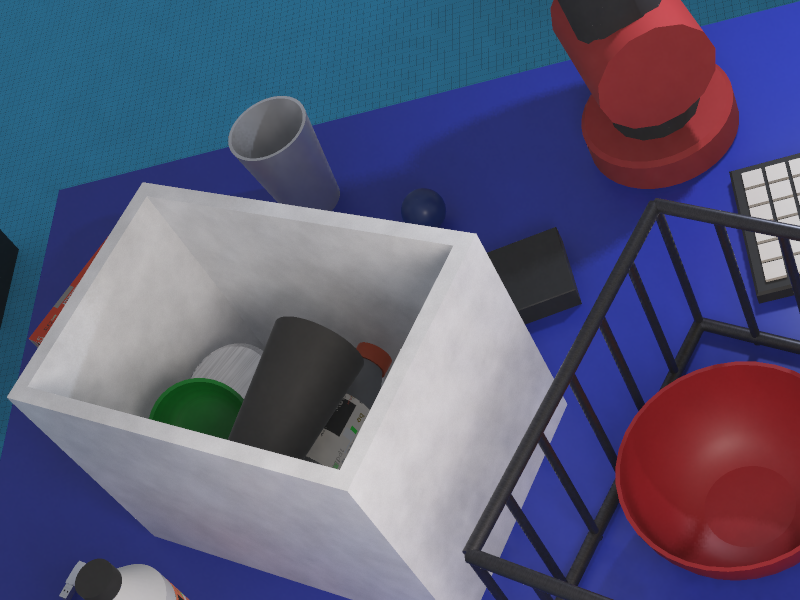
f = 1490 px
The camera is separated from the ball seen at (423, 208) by 4.2 ft.
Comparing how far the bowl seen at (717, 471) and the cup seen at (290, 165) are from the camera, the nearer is the bowl.
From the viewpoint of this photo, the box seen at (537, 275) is 4.0 ft away.
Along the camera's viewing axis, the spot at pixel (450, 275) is 3.2 ft out.
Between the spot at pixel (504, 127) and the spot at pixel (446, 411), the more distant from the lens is the spot at pixel (504, 127).
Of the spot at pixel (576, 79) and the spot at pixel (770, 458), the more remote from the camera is the spot at pixel (576, 79).
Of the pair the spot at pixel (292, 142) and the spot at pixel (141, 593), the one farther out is the spot at pixel (292, 142).
